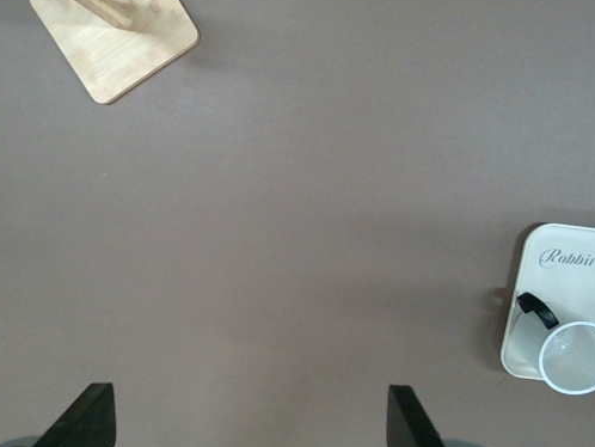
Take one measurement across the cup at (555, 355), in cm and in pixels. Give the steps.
Physical size ≈ 8.9 cm
Opposite edges: (544, 381), (574, 315)
Apparent size = √((574 - 544)² + (381 - 315)²) = 72 px
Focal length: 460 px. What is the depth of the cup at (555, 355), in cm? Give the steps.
Distance from the camera = focal length × physical size / apparent size = 460 × 8.9 / 72 = 56.9 cm
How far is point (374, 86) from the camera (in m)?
0.593
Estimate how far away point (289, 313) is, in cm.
64.9
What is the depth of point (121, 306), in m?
0.654
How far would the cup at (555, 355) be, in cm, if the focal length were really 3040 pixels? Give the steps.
Distance from the camera = focal length × physical size / apparent size = 3040 × 8.9 / 72 = 375.8 cm
